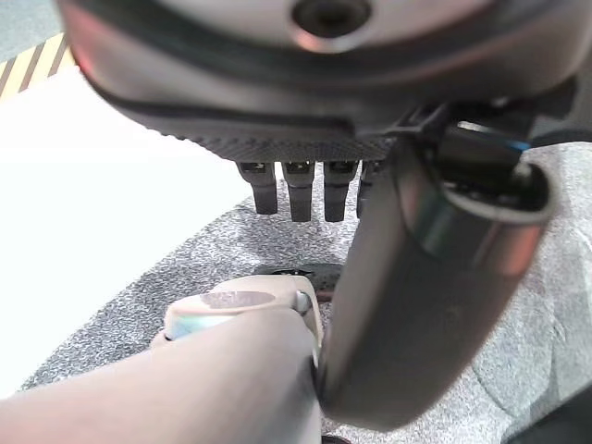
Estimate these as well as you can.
**Question:** How far is pixel (x=534, y=104) from where the picture was taken in inches?
**Answer:** 2.0 inches, roughly.

**Question:** From where this photo was taken, how far away is pixel (x=76, y=240) in inches?
**Answer:** Approximately 17.9 inches.

**Question:** How much distance separates the camera from pixel (x=110, y=244) in inches?
**Answer:** Its depth is about 18.1 inches.

**Question:** How far is pixel (x=261, y=387) from me, looking through this camera in inches?
**Answer:** 3.2 inches.

**Question:** hey which is further back, pixel (x=219, y=239) or pixel (x=359, y=424)
**Answer:** Pixel (x=219, y=239), by depth.

